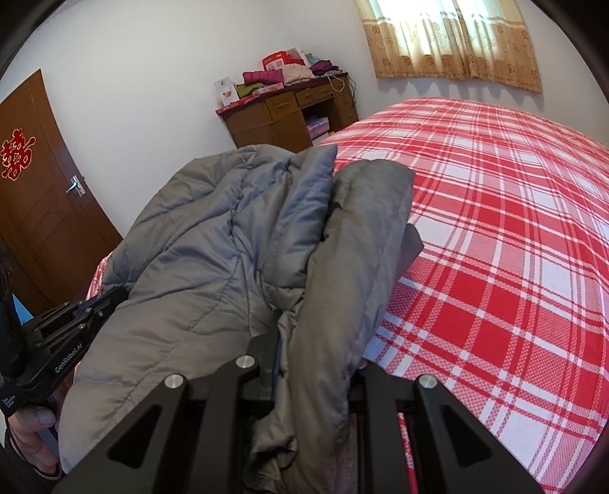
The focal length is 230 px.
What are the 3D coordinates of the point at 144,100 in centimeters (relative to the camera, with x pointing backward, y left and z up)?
(-113.7, 111.7, 118.0)

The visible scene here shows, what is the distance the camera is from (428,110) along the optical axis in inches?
23.32

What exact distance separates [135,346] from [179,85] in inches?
78.81

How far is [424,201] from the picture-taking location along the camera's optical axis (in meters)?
0.253

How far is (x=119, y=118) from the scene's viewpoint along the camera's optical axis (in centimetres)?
106.8

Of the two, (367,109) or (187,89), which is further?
(367,109)

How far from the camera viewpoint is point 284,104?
1366 millimetres

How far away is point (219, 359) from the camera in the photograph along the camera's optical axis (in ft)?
0.343

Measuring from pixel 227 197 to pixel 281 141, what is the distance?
5.064 ft

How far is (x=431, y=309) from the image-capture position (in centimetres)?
16.4

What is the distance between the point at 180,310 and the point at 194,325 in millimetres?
14

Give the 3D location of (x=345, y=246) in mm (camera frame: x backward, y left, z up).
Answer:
(-89, -19, 6)

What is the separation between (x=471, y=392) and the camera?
0.346 feet

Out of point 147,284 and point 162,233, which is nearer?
point 147,284

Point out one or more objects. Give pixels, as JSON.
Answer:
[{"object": "bed", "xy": [514, 227]}]

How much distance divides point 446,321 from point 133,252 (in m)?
0.273

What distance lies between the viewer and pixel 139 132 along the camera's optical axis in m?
1.223

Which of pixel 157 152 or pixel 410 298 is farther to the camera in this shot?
pixel 157 152
